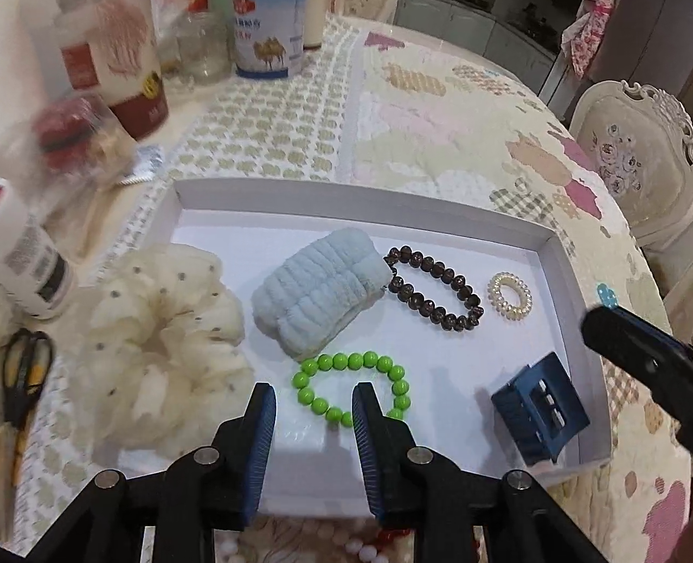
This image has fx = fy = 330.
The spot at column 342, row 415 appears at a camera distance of 17.8 cm.
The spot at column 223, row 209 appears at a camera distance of 25.1 cm.
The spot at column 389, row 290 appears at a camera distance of 23.6 cm.
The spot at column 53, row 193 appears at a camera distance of 19.5 cm.
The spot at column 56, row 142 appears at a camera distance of 18.9 cm.
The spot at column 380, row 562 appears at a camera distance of 13.2 cm.
